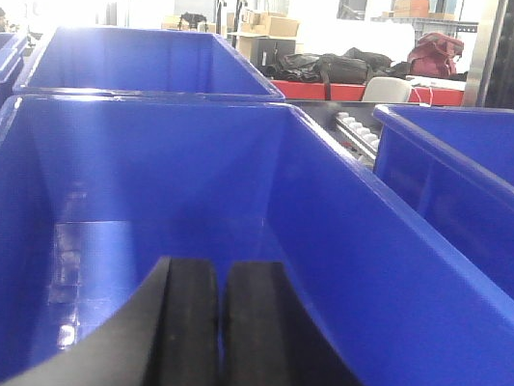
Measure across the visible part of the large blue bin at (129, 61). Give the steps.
Physical span: about 33.8 cm
Edges: (30, 58), (252, 66)
Apparent span = sqrt((252 - 30)^2 + (66 - 58)^2) = 222 px
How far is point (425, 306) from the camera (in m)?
0.34
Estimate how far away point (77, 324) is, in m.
0.46
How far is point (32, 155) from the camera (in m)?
0.55
